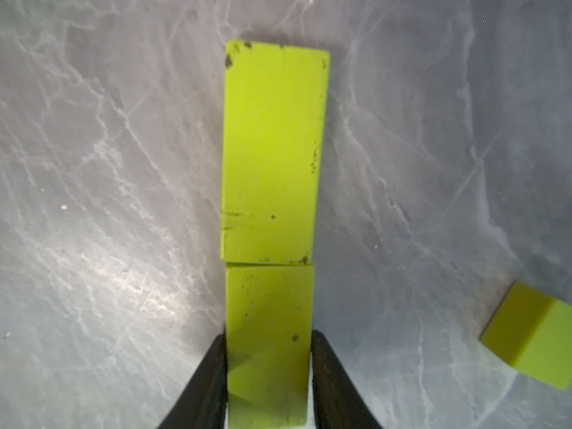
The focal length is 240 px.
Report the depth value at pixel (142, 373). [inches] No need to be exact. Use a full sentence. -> From the viewpoint of this photo, pixel (142, 373) is 4 inches away.
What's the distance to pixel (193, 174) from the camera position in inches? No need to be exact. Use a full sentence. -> The scene depth at pixel (193, 174) is 3 inches.
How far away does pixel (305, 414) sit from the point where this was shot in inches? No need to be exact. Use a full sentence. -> Pixel (305, 414) has a depth from the camera of 4 inches.
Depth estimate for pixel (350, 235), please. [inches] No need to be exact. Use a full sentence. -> Pixel (350, 235) has a depth from the camera of 4 inches.
